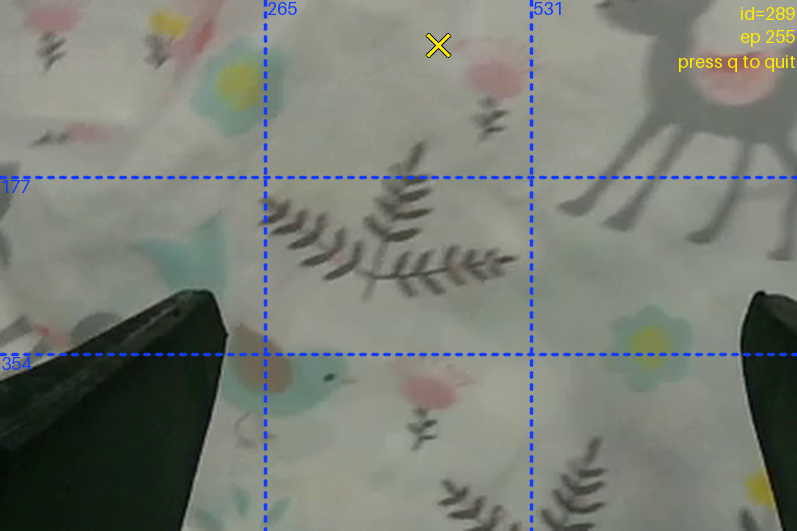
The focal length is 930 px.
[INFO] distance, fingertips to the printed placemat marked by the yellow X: 18 centimeters
